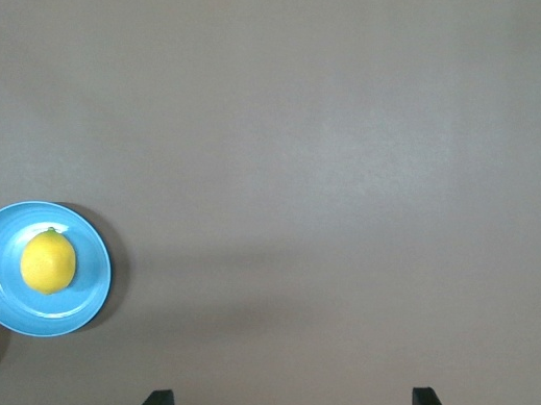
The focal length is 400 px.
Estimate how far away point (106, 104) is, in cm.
57.9
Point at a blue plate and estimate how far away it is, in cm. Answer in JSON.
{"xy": [30, 312], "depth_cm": 60.2}
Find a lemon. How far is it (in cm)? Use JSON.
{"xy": [49, 255], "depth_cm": 54.1}
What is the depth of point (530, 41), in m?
0.59
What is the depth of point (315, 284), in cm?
62.1
